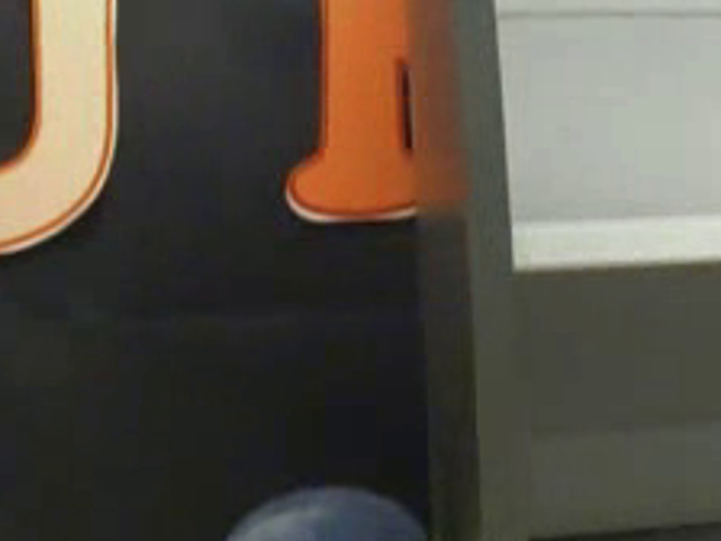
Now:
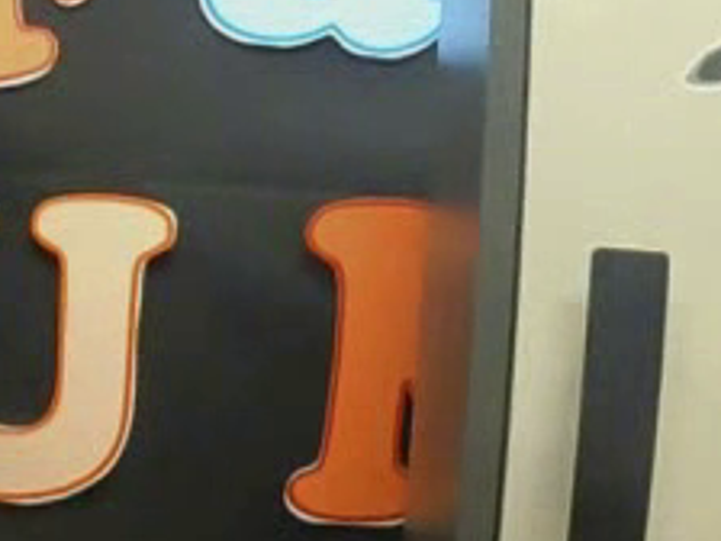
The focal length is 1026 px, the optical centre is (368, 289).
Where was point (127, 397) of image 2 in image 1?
[110, 111]
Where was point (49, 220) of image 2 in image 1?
out of view
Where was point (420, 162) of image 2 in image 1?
out of view
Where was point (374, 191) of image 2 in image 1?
out of view
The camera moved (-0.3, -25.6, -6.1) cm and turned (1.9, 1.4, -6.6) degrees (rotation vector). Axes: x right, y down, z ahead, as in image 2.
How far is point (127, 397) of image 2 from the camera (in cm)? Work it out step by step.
Same point in image 1: (110, 111)
Lens distortion: too large to triangulate
Estimated depth ~ 86.6 cm
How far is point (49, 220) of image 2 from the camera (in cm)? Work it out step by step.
Same point in image 1: out of view, so can't triangulate
Estimated depth ~ 87.6 cm
